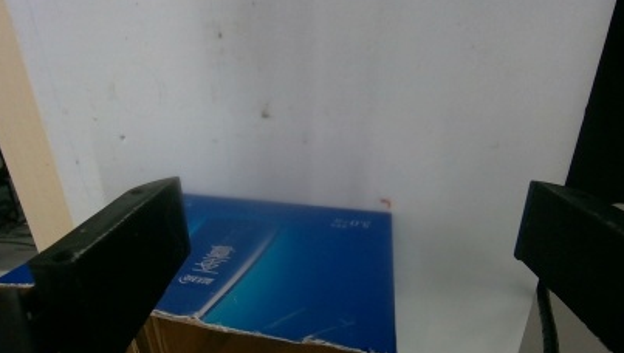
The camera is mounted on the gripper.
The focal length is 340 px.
**Now determine: point 545,208 or point 267,146, which is farther from the camera?**
point 267,146

**Is the distance from the camera to point 126,107 smaller than the distance from the camera to point 223,298? Return a boolean.**
false

**Depth estimate for point 397,50, please. Measure in centimeters.**
26.3

**How far is point 425,257 from where the picture was taken (centimeters)?**
32.2

